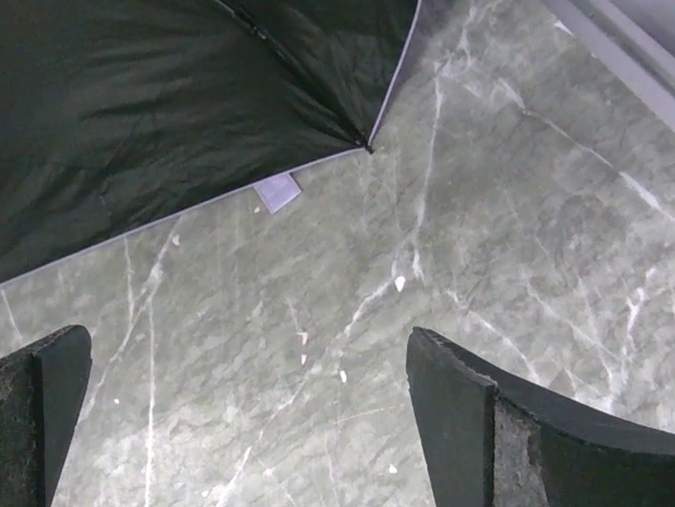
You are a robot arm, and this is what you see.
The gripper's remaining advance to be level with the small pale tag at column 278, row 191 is 26 cm.
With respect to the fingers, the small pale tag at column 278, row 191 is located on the right.
